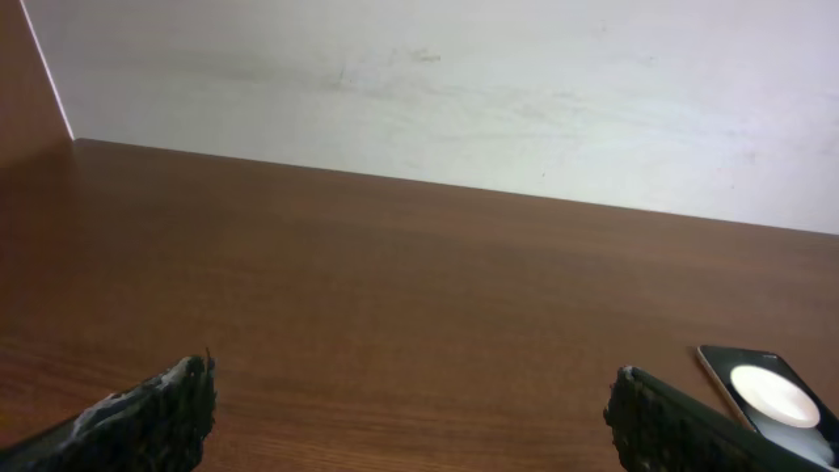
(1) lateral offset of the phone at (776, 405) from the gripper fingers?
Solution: Probably 26.7 cm right.
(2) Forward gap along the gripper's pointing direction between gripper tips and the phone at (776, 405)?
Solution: 15.8 cm.
